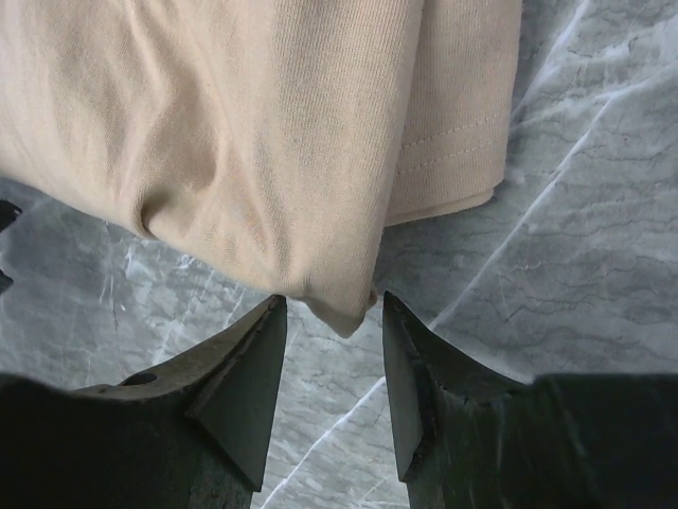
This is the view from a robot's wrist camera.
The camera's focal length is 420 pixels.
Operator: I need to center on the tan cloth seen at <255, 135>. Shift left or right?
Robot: left
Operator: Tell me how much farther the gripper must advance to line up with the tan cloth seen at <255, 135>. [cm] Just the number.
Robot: 2
